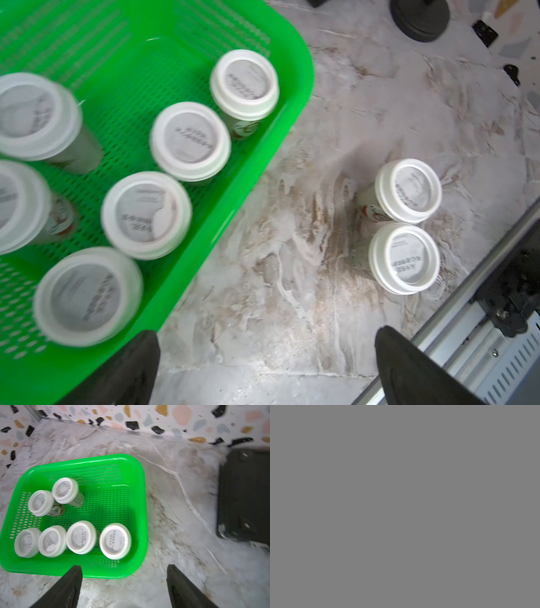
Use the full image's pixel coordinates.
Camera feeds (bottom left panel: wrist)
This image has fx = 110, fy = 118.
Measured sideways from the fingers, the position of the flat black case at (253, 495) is 26.9 cm right.
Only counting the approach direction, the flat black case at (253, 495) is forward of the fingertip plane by 16.0 cm.
